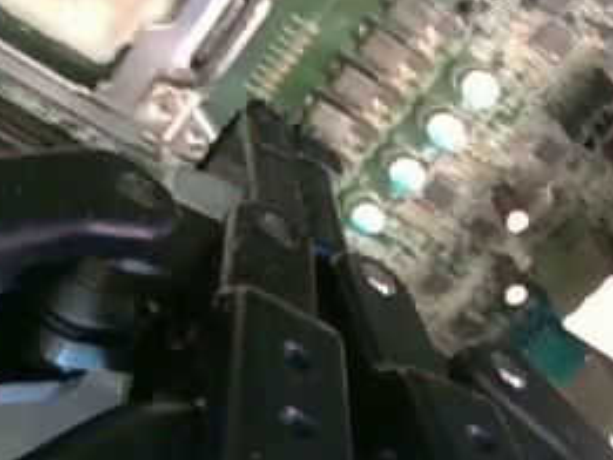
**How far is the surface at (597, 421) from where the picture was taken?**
237 mm.

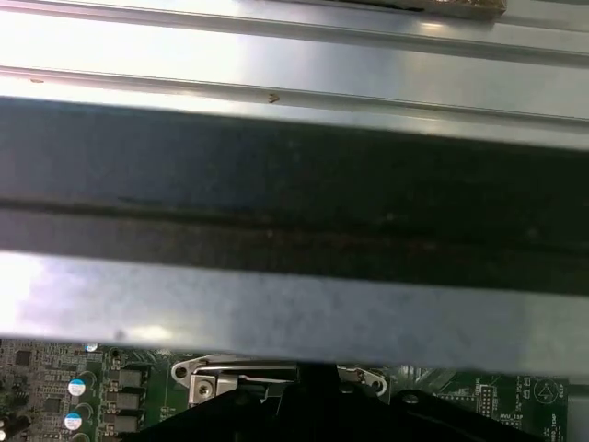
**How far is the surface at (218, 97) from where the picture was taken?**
209 mm.

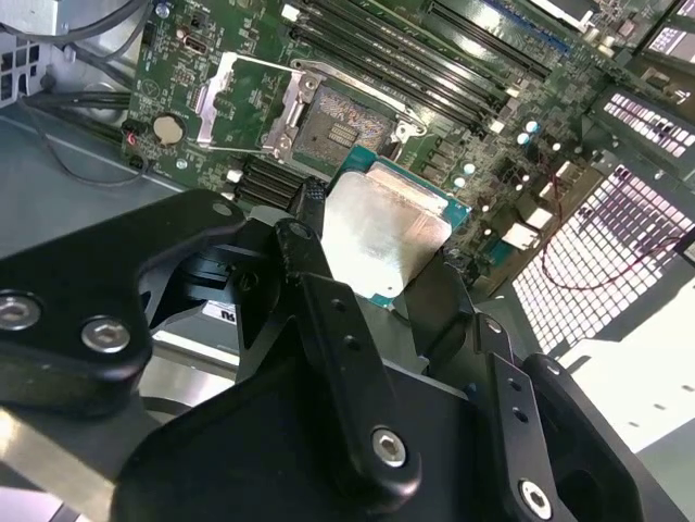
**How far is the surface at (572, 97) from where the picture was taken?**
288 mm.

